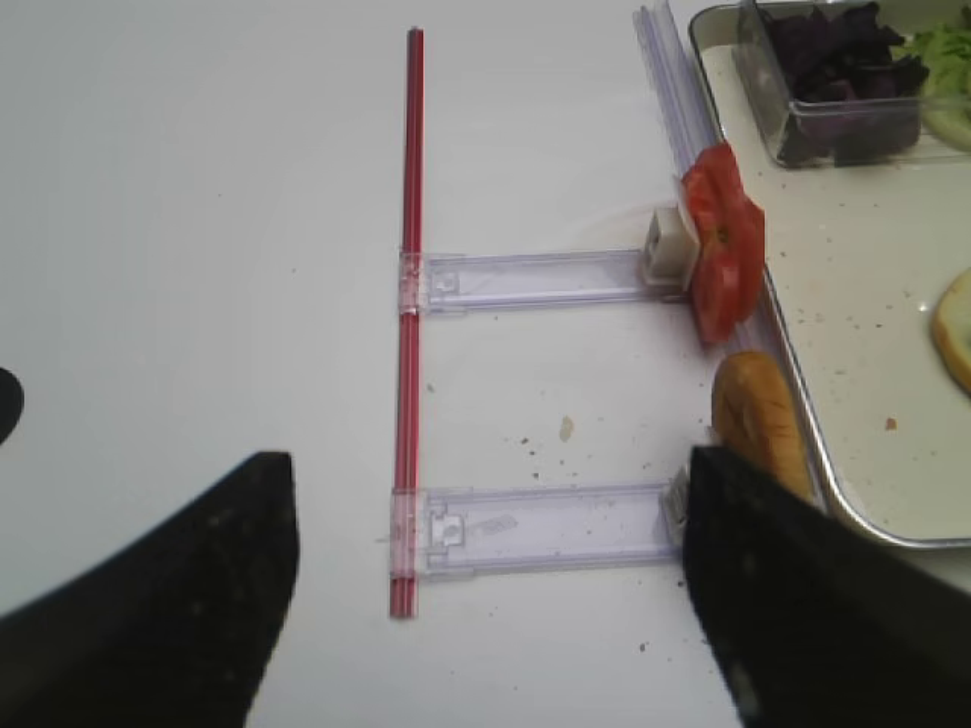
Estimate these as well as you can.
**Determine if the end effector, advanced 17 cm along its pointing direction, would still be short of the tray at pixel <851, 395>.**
yes

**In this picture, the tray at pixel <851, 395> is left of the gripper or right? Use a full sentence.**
The tray at pixel <851, 395> lies to the gripper's right.

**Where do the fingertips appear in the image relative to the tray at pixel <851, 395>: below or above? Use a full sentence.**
The fingertips appear below the tray at pixel <851, 395> in the image.

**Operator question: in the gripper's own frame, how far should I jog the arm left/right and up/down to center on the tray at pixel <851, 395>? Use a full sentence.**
Aligning the claw with the tray at pixel <851, 395> in the gripper's frame takes 17.7 cm to the right and 9.2 cm down.

